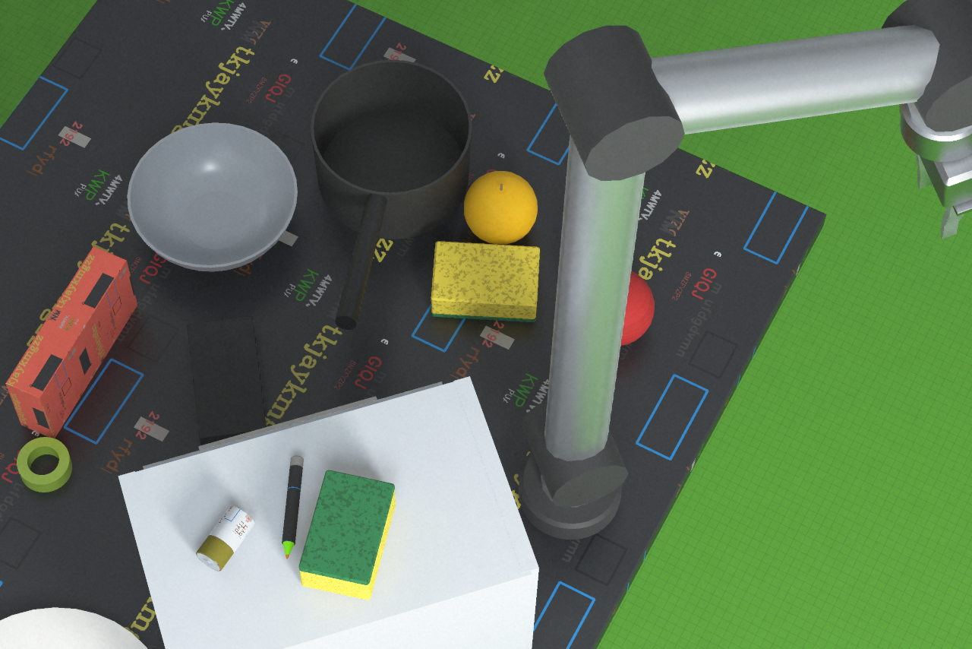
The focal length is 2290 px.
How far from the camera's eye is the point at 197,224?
2.465 m

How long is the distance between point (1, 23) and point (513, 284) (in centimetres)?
164.5

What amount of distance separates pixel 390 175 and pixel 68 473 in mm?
481

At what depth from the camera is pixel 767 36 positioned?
3.757 metres

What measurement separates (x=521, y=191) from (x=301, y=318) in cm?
26.7

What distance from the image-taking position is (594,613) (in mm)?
2264

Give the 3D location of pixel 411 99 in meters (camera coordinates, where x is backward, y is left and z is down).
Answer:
(-2.515, 0.082, -0.246)

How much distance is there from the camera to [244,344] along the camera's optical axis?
2372mm

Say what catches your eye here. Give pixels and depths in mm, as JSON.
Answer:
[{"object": "bowl", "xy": [213, 196], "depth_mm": 2482}, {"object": "marker", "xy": [292, 504], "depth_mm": 1953}]

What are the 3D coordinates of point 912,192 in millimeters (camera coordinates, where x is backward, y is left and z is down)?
(-3618, -673, -208)

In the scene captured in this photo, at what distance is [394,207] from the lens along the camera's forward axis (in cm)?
240.4

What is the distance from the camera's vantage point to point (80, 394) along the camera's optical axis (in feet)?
7.756

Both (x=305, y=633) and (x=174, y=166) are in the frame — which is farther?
(x=174, y=166)

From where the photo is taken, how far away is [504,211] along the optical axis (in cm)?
240.5

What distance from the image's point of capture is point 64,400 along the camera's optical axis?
233.0 cm

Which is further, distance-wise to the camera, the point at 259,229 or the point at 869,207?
the point at 869,207

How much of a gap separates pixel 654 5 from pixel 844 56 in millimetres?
2068

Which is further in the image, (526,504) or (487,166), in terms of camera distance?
(487,166)
